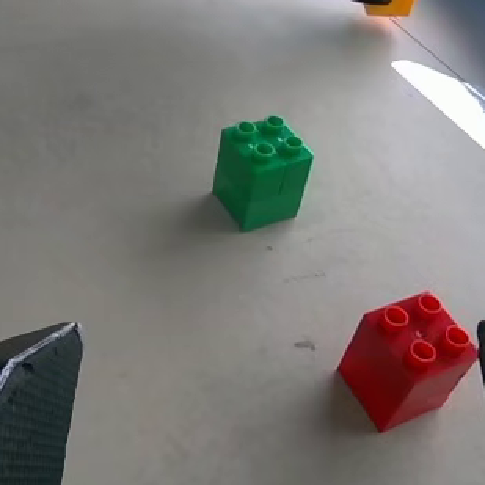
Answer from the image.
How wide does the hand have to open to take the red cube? 1.7 inches
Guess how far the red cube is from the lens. 7.9 inches
